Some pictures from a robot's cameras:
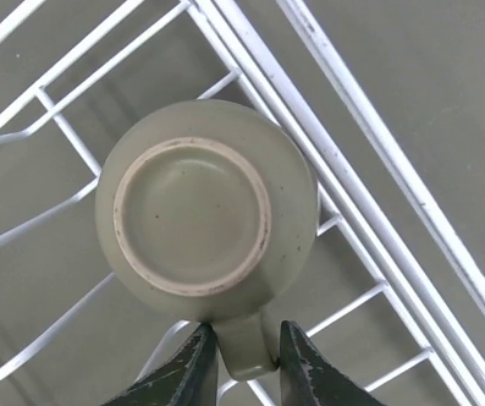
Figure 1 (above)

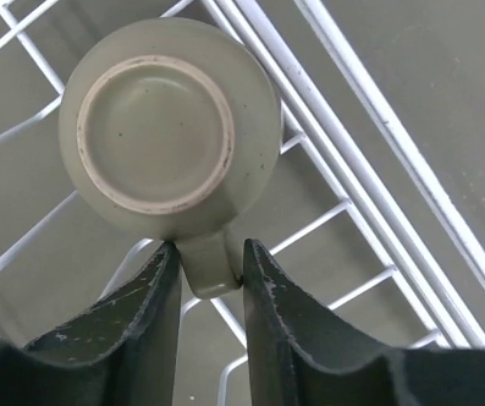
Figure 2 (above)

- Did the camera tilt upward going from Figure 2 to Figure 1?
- yes
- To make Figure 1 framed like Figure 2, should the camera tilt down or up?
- down
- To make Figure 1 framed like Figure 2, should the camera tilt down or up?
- down
